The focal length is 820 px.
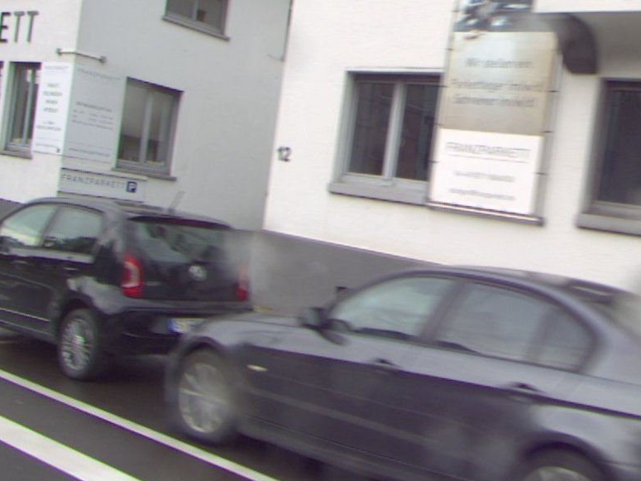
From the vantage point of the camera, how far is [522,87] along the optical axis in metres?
9.58

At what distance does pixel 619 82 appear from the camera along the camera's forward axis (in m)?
8.91

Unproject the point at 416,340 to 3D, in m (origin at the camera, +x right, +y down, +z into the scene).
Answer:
(0.54, 0.54, 4.56)

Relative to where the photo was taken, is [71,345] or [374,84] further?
[374,84]

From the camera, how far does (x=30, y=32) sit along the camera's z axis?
1836cm

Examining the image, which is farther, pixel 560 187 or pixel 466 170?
pixel 466 170

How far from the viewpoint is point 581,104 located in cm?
909

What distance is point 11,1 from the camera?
19.0 meters

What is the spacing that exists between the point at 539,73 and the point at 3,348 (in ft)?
20.5

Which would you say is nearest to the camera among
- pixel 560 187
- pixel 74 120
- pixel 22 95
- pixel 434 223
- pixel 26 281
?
pixel 26 281

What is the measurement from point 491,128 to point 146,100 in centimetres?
1440

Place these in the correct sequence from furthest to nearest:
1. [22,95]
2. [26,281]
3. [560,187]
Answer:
[22,95] > [560,187] > [26,281]

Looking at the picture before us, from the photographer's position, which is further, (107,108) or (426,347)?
(107,108)

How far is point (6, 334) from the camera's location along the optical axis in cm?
930

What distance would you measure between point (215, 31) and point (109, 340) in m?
13.0

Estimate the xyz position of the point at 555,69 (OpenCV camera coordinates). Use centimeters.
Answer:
(276, -195, 935)

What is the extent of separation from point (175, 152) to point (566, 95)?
37.0 ft

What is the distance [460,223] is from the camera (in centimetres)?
1025

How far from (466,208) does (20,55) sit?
1192 cm

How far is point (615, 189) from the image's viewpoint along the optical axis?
1240cm

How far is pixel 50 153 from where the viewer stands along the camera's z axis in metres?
17.6

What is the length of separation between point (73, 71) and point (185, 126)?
2.62 meters

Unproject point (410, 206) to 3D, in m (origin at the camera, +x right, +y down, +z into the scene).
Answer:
(1.22, -0.43, 10.85)
